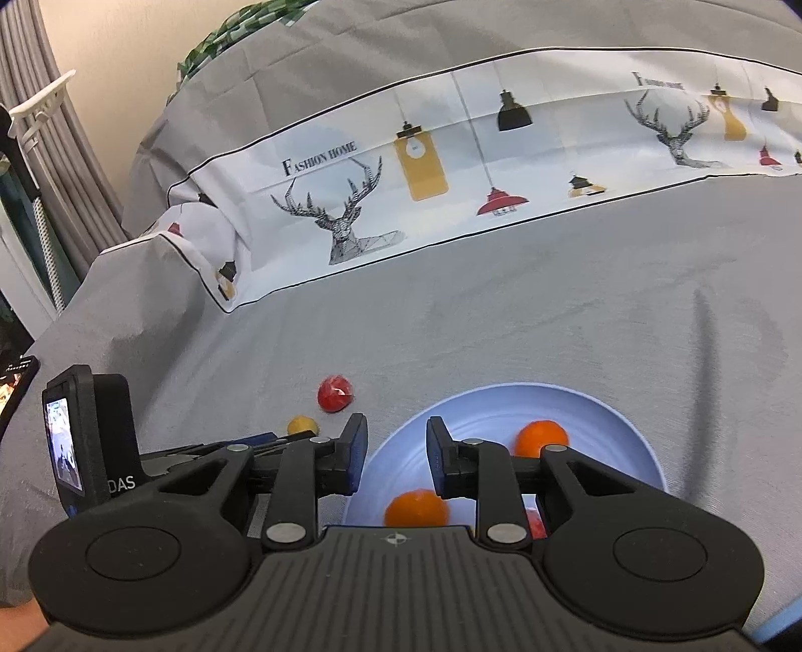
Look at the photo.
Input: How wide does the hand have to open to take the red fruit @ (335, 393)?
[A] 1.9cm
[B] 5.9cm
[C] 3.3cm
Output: C
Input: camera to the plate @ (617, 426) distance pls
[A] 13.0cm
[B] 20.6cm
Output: B
